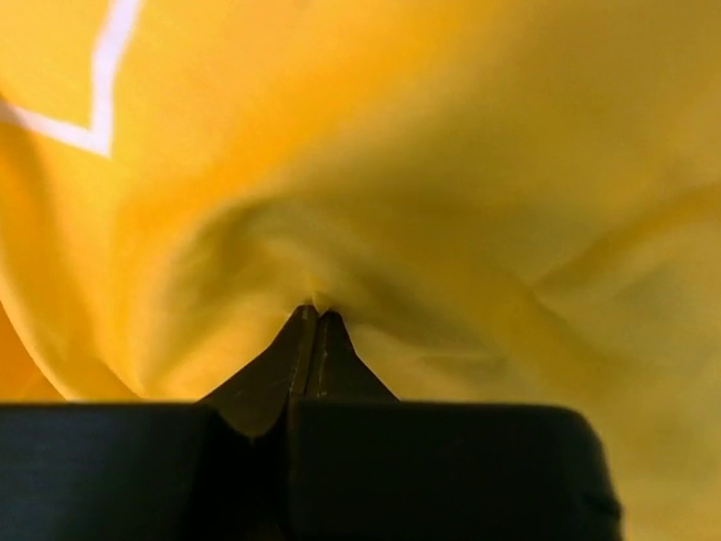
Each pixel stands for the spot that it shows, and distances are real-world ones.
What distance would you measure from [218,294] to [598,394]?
108 millimetres

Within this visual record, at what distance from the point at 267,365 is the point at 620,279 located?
0.08m

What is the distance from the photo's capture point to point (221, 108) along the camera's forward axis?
119 millimetres

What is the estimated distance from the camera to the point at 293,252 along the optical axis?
0.435 feet

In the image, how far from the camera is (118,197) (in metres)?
0.14

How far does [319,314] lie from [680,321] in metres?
0.09

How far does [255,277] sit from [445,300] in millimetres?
52

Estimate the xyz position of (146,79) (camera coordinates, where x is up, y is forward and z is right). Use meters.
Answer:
(0.045, 0.118, -0.050)

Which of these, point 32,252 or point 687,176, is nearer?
point 687,176

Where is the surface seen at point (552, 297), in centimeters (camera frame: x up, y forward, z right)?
(-0.7, 12.9, 4.7)

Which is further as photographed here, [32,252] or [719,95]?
[32,252]

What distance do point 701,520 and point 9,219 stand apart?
0.724 ft

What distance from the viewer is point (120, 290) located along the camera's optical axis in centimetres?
15.4

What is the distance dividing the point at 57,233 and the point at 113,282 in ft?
0.07

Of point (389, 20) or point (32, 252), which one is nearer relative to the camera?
point (389, 20)

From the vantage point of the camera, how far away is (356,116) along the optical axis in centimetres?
11.2

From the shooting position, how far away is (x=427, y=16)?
0.331 feet

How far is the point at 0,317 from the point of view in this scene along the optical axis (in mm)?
167

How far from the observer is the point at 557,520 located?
3.1 centimetres

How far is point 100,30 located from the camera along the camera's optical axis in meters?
0.11

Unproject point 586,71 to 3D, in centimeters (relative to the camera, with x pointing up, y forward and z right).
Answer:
(3.9, 10.2, 4.4)
